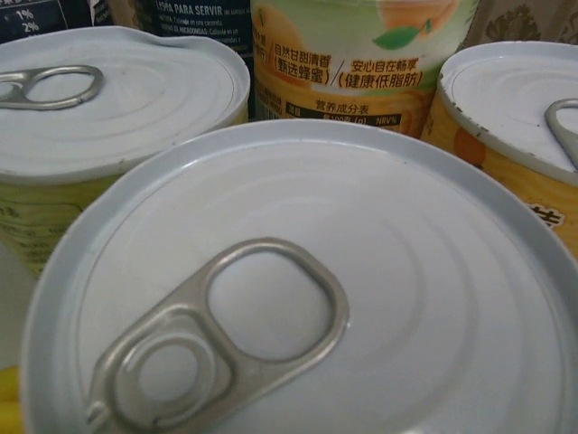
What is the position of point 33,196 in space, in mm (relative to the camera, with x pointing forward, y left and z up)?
(65, 48, 4)

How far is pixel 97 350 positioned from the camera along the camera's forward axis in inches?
1.83

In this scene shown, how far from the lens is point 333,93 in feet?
0.34

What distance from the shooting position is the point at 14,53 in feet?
0.31

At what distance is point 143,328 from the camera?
0.05 meters

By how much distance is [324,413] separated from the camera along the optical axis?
0.04 metres

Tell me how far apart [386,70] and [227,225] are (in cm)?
6.8

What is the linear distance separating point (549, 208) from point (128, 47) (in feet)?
0.38

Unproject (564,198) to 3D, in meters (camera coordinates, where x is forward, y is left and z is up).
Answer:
(0.069, -0.054, 0.004)

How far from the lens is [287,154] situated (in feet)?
0.24

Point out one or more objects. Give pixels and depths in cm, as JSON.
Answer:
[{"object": "white-lidded fruit can", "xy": [298, 297], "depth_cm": 5.3}]

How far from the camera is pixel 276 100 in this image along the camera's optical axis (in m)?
0.12

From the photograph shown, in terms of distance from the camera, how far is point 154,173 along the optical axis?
66 mm

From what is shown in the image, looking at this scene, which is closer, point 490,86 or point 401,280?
point 401,280

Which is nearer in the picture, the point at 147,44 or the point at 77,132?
the point at 77,132

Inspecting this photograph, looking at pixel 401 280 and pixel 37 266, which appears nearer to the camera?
pixel 401 280

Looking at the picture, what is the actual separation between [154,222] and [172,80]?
46 millimetres

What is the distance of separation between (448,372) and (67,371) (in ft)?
0.16
